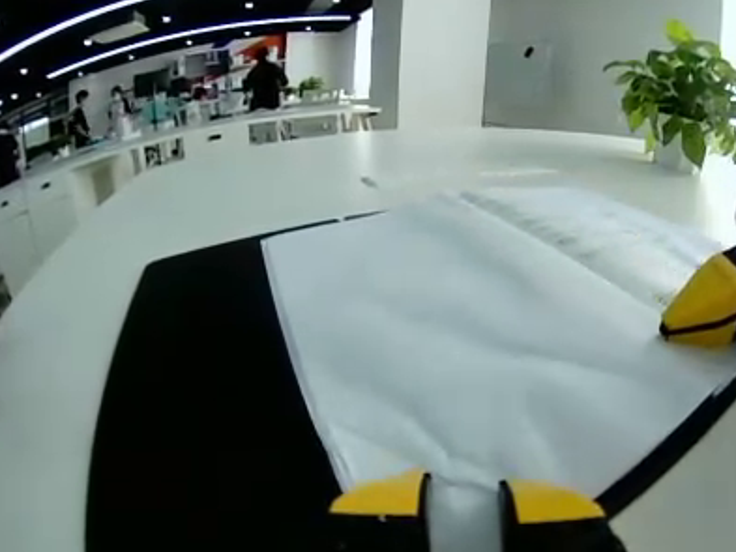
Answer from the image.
The point at (x=405, y=70) appears at a camera distance of 255.8 cm.
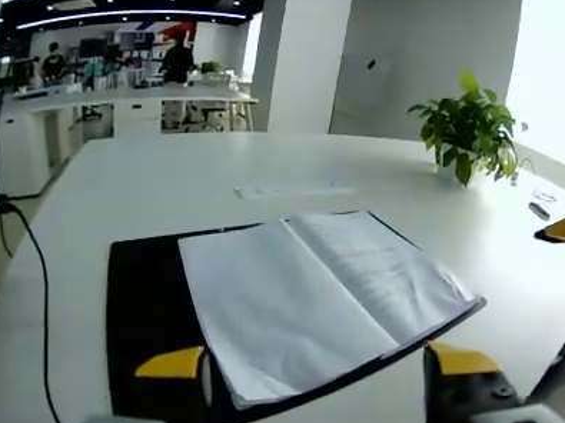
The point at (x=355, y=323) appears at a camera distance of 32.1 cm.
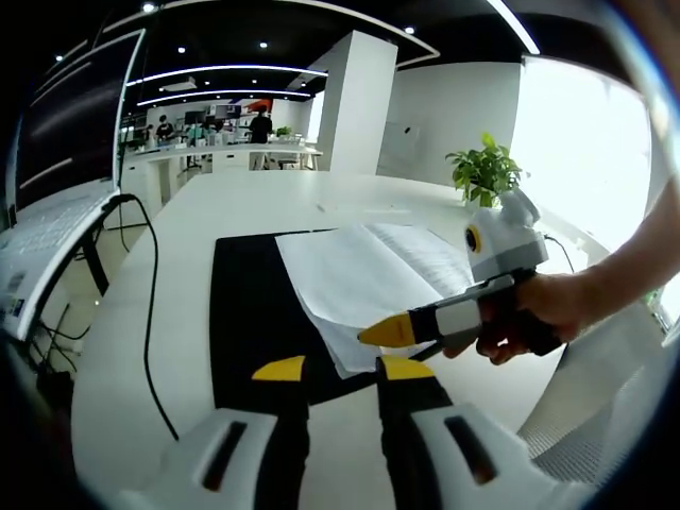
The point at (x=446, y=250) appears at a camera distance of 44.4 cm.
